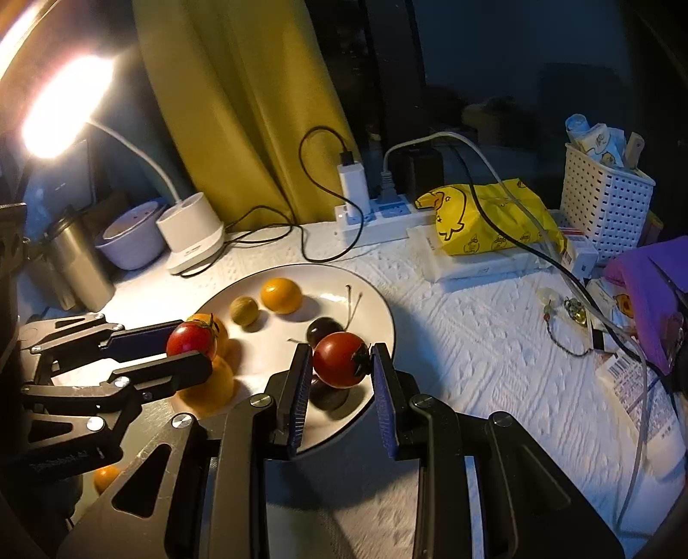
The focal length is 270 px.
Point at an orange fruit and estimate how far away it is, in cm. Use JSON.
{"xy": [280, 293], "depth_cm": 21.7}
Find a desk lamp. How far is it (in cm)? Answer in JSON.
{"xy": [192, 229], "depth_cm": 34.9}
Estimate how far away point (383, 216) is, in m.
0.298
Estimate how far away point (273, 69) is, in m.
0.221
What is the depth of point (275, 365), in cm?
18.9
